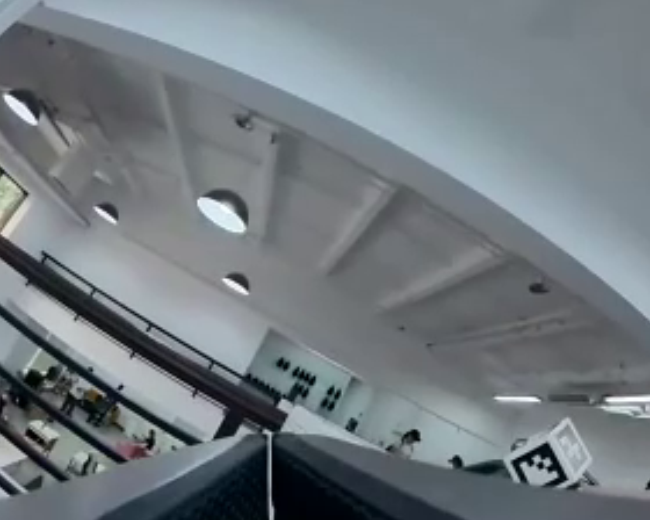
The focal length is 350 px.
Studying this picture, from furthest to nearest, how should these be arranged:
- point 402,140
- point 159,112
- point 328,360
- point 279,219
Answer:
point 328,360, point 279,219, point 159,112, point 402,140

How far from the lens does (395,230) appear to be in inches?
194.08

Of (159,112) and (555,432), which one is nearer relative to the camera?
(555,432)

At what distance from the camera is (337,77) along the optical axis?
1.573 m

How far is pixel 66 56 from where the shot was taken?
3.554 m

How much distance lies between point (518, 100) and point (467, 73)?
0.337 meters

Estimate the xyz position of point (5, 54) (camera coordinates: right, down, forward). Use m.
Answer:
(-3.984, -2.747, 3.025)

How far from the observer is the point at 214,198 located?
290.3 cm

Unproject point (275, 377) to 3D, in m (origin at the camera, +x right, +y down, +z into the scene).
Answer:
(-0.957, 2.347, 6.732)

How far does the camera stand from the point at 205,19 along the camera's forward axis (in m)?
1.545

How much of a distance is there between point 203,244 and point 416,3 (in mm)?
5846

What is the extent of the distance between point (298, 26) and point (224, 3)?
44.2 centimetres

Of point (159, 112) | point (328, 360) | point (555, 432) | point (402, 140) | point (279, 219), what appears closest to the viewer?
point (555, 432)

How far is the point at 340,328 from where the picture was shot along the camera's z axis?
7054 mm

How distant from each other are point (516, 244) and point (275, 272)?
224.62 inches

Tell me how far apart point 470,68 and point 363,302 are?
18.879 feet

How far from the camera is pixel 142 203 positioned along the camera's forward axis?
20.957 ft

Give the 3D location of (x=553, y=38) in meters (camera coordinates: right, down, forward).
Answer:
(1.608, -1.496, 2.035)

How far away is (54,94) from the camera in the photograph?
4.037 m

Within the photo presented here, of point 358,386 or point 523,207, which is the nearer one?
point 523,207

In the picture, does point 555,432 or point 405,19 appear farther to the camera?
point 405,19

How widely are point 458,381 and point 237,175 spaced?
19.712 ft

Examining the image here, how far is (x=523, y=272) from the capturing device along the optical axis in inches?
162.99
